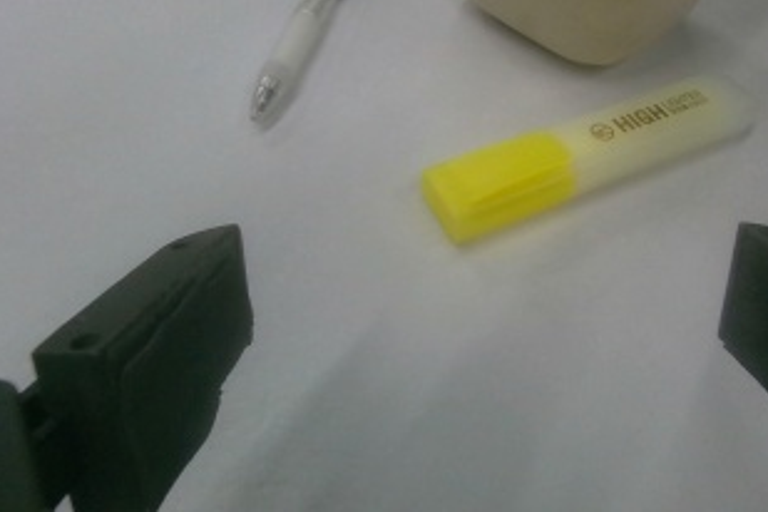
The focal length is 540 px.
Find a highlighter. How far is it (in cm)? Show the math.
Location: (530, 172)
Edges: (574, 119), (600, 187)
Size in the image = √((600 − 574)² + (187 − 119)²) = 73 px
Actual size ≈ 2.3 cm
Depth = focal length × actual size / size in the image = 540 × 2.3 / 73 = 17.0 cm
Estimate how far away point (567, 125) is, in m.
0.171
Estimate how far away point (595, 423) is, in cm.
12.8
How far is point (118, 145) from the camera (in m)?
0.172
